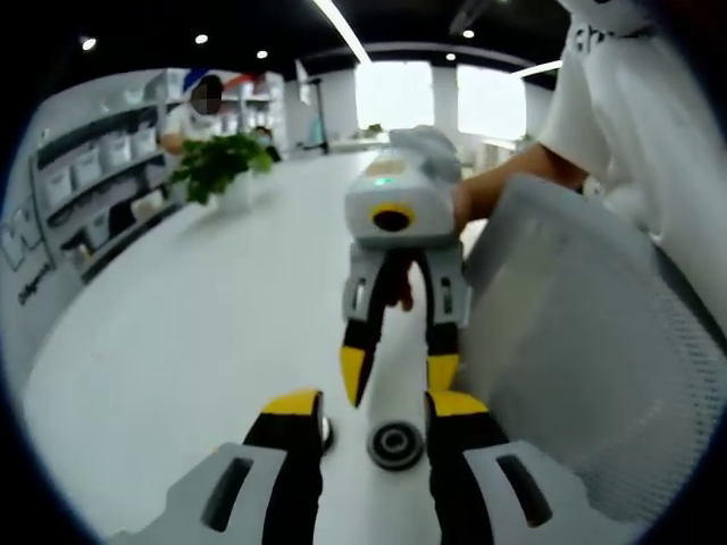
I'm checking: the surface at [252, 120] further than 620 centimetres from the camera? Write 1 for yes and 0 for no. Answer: 0
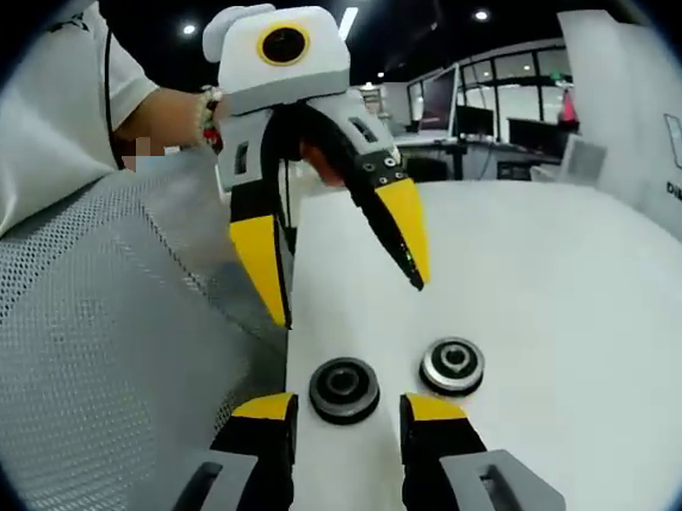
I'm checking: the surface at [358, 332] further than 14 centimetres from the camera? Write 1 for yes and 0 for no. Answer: 1
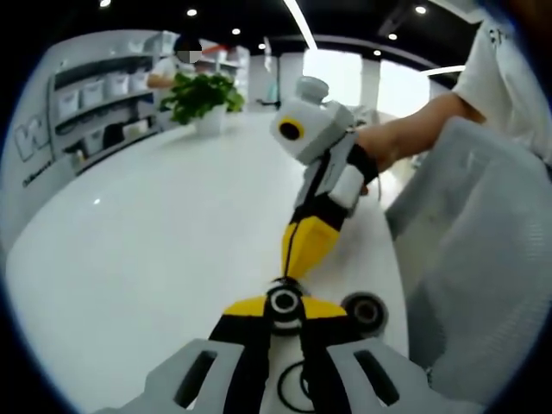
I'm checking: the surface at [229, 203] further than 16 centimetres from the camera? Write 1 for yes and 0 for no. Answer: 1
